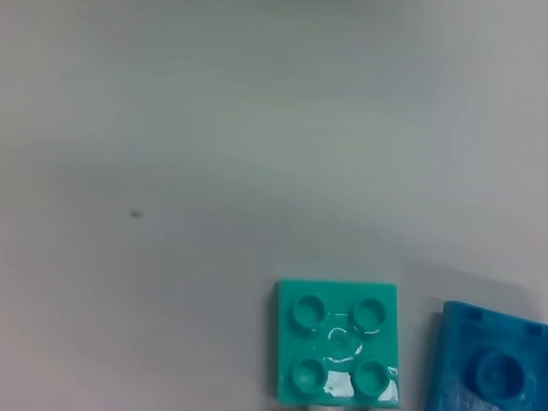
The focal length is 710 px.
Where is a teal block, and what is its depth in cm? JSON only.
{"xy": [336, 342], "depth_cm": 18.4}
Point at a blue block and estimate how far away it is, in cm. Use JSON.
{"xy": [498, 374], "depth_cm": 18.4}
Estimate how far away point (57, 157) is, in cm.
20.7
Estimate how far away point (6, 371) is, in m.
0.193
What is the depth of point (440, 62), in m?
0.212
